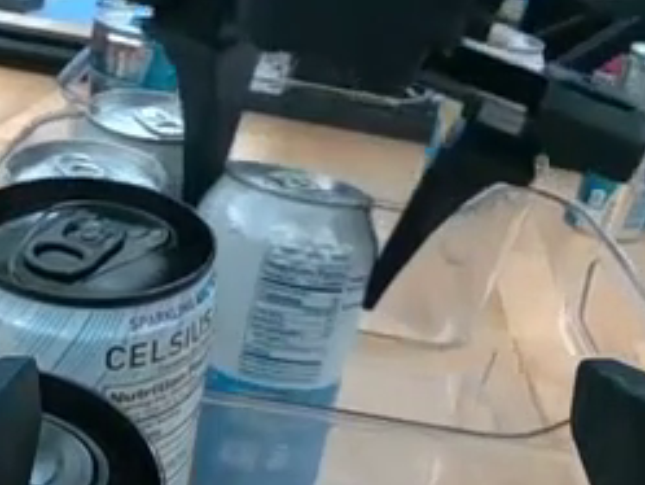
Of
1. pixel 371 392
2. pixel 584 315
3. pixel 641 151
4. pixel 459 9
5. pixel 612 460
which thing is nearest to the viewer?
pixel 612 460

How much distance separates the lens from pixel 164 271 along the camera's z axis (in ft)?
0.569

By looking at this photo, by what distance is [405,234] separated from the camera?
28.2 cm

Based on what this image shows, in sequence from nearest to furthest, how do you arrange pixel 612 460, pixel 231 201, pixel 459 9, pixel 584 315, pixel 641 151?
pixel 612 460, pixel 459 9, pixel 641 151, pixel 231 201, pixel 584 315

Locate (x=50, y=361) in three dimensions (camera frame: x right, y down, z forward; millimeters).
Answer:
(-53, 23, 158)

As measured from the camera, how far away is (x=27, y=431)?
0.318 feet

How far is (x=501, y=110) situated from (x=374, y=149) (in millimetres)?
483

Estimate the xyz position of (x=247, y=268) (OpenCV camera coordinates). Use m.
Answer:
(-0.024, 0.008, 0.259)

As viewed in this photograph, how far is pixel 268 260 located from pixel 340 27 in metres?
0.081

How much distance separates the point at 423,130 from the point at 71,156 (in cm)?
51.3

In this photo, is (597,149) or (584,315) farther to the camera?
(584,315)

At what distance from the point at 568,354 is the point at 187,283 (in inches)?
14.79

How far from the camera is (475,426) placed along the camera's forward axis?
420mm

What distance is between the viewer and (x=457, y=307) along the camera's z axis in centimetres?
51.0

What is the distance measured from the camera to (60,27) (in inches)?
32.60

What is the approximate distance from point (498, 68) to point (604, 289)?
35.9cm

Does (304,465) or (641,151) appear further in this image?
(304,465)

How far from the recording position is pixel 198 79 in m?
0.281

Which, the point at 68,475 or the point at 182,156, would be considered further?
the point at 182,156

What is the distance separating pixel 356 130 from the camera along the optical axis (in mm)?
777

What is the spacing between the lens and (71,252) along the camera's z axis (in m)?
0.173

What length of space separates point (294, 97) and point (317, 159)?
0.343 feet

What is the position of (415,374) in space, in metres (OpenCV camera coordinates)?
(0.048, 0.070, 0.450)
